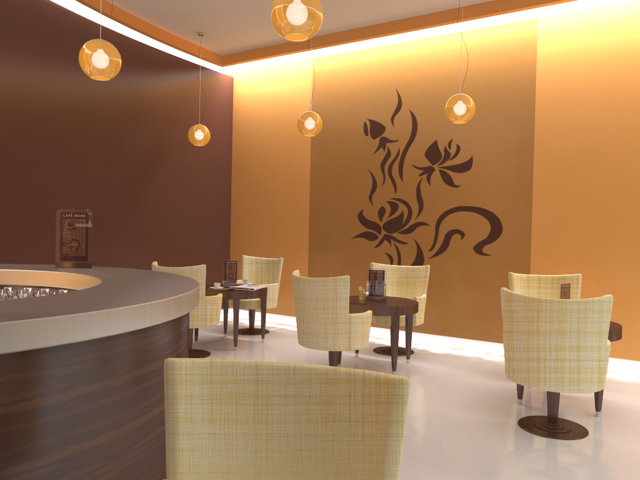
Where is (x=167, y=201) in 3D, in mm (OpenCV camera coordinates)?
(-2128, -537, 7750)

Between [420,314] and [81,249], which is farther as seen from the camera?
[420,314]

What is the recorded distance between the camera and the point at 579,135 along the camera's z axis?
6.11 meters

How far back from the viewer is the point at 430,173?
705cm

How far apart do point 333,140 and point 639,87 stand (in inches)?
148

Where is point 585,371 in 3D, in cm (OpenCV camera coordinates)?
(177, 88, 370)

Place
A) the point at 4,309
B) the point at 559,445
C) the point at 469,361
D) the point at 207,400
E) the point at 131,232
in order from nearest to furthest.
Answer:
the point at 207,400 → the point at 4,309 → the point at 559,445 → the point at 469,361 → the point at 131,232

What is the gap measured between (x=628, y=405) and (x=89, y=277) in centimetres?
432

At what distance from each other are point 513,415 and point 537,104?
3700mm

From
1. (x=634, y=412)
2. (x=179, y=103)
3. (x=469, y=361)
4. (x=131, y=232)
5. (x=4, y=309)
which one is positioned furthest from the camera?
(x=179, y=103)

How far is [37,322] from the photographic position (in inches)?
71.3

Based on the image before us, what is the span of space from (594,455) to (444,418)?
104 centimetres

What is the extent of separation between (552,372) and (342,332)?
1.76m

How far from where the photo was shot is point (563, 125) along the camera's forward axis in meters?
6.20

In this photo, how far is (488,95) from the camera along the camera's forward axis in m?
6.65

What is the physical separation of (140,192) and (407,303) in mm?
3889

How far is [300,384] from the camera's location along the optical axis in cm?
173

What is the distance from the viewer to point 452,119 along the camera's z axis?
5459 mm

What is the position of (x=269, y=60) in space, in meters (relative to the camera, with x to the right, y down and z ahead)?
(-0.75, -2.65, 8.19)

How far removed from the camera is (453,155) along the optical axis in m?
6.89

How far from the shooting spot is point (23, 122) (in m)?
5.65

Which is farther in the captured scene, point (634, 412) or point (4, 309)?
point (634, 412)

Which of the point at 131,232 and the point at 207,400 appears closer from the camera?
the point at 207,400
